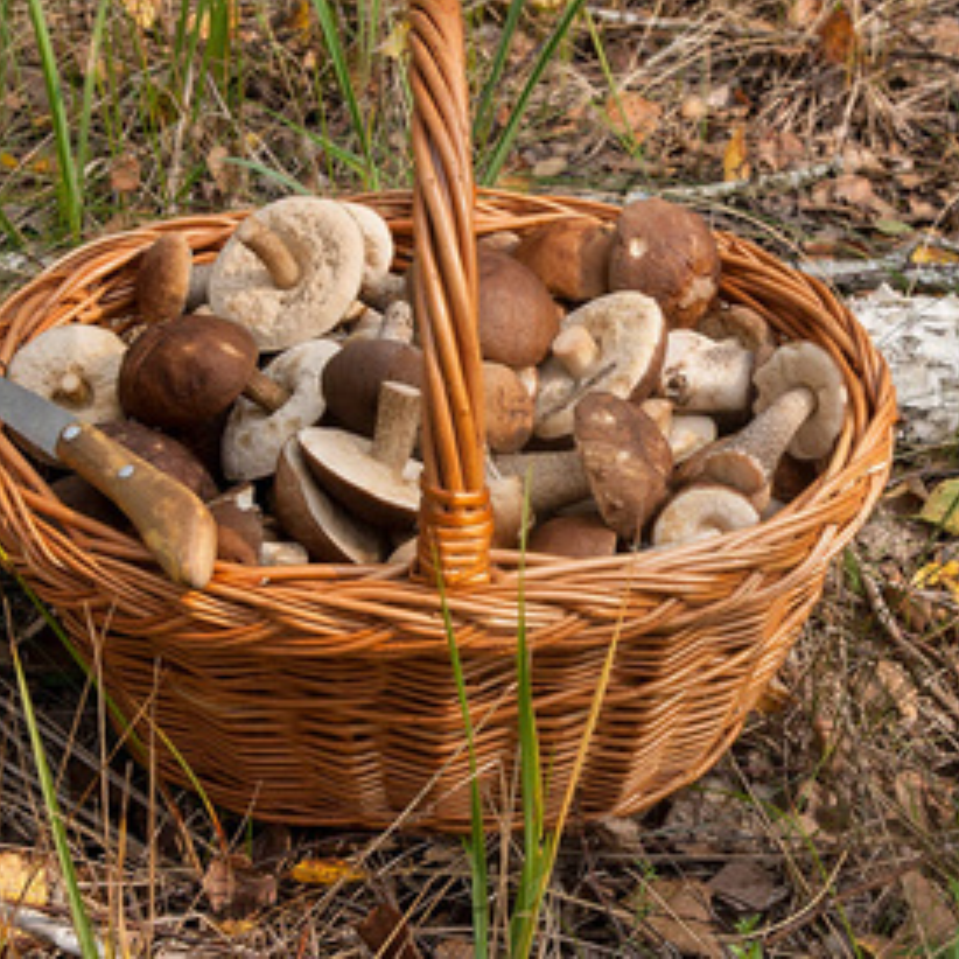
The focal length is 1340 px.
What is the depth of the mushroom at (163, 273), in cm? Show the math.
Edge pixels: (168, 233), (157, 324)
True size: about 14.6 cm
Size in the image = sqrt((168 - 157)^2 + (324 - 233)^2) = 92 px
Depth = focal length * true size / size in the image = 1340 * 14.6 / 92 = 212.7 cm
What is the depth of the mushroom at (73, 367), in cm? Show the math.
Edge pixels: (5, 374), (118, 373)
True size: about 16.9 cm
Size in the image = sqrt((118 - 5)^2 + (374 - 373)^2) = 113 px
Depth = focal length * true size / size in the image = 1340 * 16.9 / 113 = 200.4 cm
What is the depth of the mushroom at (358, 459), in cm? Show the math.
Edge pixels: (390, 381), (391, 530)
True size: about 20.1 cm
Size in the image = sqrt((391 - 390)^2 + (530 - 381)^2) = 149 px
Depth = focal length * true size / size in the image = 1340 * 20.1 / 149 = 180.8 cm
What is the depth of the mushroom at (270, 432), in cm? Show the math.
Edge pixels: (336, 341), (229, 481)
True size: about 26.1 cm
Size in the image = sqrt((336 - 229)^2 + (481 - 341)^2) = 176 px
Depth = focal length * true size / size in the image = 1340 * 26.1 / 176 = 198.7 cm
